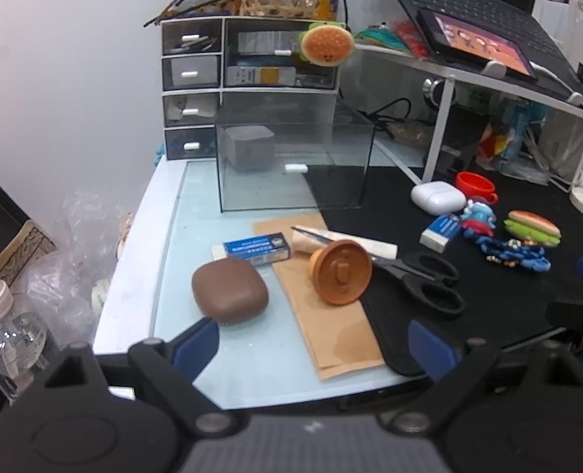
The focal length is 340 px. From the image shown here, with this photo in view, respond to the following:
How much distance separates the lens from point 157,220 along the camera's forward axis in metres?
0.310

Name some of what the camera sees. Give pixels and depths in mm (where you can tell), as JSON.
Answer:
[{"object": "clear drawer", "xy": [293, 166]}, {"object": "small drawer cabinet", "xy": [247, 88], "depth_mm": 385}, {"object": "water bottle", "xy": [0, 331]}, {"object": "blue eraser", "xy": [258, 247], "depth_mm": 261}, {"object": "brown case", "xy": [229, 297], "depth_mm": 202}, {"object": "orange round stamp", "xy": [340, 272], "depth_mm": 224}]

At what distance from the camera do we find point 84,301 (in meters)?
0.436

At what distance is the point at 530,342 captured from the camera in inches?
7.81

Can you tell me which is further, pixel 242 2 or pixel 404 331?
pixel 242 2

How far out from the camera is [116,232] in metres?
0.548

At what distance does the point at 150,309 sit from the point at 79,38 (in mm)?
507

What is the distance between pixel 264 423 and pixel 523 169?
60.6 centimetres

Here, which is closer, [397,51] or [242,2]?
[242,2]

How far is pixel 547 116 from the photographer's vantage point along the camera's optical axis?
48.1cm

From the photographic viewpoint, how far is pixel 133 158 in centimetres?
55.6

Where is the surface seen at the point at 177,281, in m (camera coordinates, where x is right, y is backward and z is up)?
(-0.086, -0.244, -0.034)

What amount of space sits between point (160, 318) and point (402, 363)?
160 mm

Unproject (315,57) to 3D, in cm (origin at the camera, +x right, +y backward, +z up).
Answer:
(2.5, -35.1, 20.6)

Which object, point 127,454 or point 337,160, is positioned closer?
point 127,454

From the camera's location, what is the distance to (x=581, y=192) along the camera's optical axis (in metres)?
0.411

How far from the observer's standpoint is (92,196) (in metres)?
0.517

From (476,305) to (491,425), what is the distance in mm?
204
